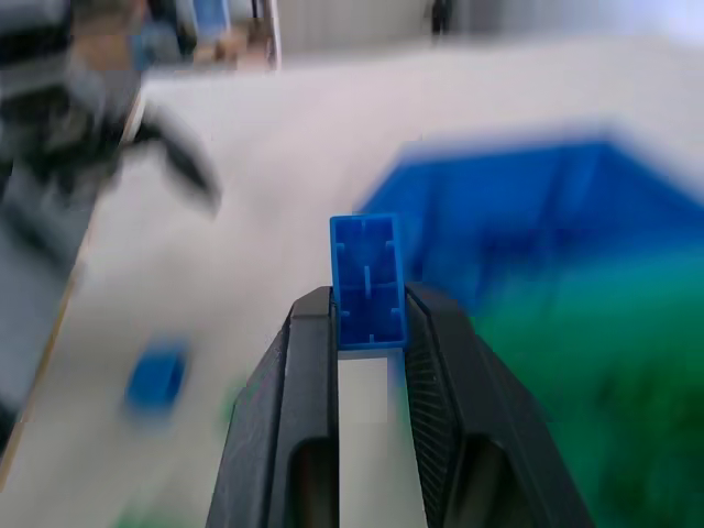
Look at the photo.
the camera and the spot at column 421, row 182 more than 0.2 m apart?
Yes
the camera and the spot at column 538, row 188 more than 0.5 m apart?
No
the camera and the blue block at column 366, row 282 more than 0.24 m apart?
No
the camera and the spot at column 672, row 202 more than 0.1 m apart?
Yes
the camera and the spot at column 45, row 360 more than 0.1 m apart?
Yes
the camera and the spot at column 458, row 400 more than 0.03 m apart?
Yes
